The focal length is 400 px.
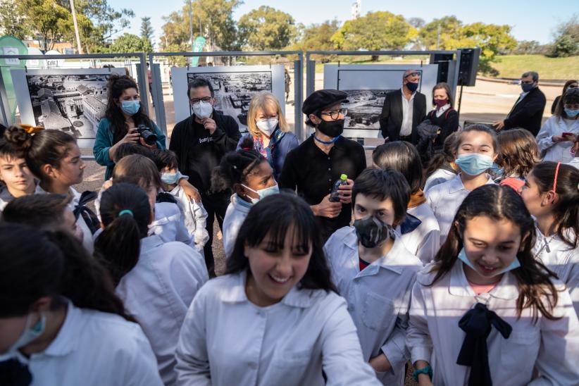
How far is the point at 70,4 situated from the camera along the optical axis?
36031 mm

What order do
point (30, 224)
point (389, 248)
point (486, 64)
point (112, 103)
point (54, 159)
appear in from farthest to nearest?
1. point (486, 64)
2. point (112, 103)
3. point (54, 159)
4. point (389, 248)
5. point (30, 224)

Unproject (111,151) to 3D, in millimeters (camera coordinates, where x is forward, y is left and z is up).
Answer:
(3395, 1506, 349)

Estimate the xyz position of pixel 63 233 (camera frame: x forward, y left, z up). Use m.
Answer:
(1.24, 0.70, -0.13)

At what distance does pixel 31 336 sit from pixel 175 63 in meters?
26.7

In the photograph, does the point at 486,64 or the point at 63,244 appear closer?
the point at 63,244

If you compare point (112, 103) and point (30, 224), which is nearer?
point (30, 224)

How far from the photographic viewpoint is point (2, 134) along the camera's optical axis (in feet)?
12.1

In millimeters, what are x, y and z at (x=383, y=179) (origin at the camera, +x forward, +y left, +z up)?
(2037, -478, 66)

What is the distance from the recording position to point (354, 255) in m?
2.01

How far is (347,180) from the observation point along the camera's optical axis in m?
2.79

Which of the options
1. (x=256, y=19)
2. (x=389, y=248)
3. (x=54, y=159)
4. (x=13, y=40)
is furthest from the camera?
(x=256, y=19)

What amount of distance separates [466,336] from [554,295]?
0.37m

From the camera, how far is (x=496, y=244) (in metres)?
1.63

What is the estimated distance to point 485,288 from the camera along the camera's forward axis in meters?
1.70

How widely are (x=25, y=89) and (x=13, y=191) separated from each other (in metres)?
4.15

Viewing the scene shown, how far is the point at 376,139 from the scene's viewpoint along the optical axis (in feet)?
38.7

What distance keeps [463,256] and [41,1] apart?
110 feet

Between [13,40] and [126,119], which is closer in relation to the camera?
[126,119]

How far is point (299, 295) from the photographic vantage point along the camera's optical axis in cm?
136

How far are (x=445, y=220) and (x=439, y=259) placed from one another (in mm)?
1114

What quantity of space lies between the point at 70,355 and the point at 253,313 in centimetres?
54

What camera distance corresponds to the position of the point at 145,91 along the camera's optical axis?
583cm
